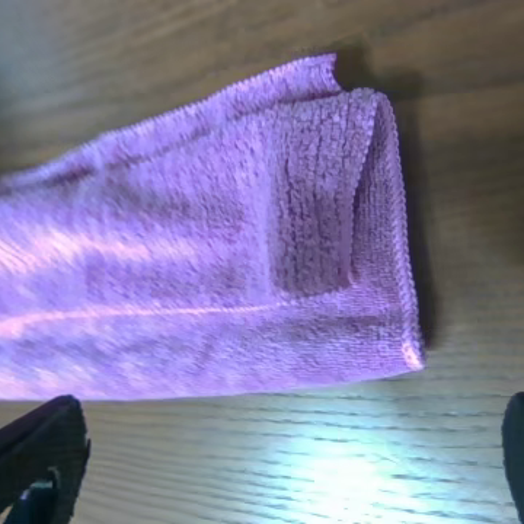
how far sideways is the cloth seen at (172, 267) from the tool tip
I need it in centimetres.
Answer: Close to 4.6 cm to the left.
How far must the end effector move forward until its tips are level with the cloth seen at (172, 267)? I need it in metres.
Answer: 0.097 m.
